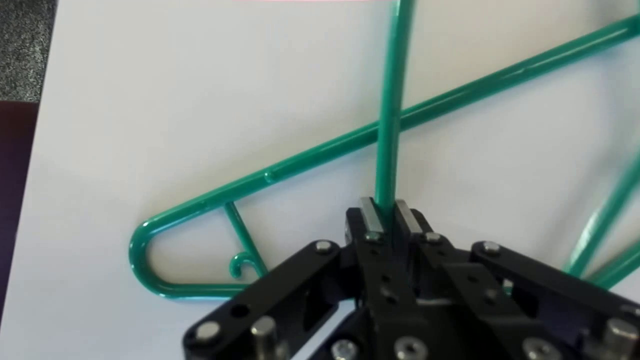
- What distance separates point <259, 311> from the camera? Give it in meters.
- Close to 0.090 meters.
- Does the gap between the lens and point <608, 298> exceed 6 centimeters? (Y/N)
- Y.
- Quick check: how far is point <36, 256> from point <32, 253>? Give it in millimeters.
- My estimate is 2 millimeters.
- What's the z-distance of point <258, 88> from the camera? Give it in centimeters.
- That's 15.9 centimeters.
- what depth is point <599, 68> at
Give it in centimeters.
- Its depth is about 15.2 centimeters.
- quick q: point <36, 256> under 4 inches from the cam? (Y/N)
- N.
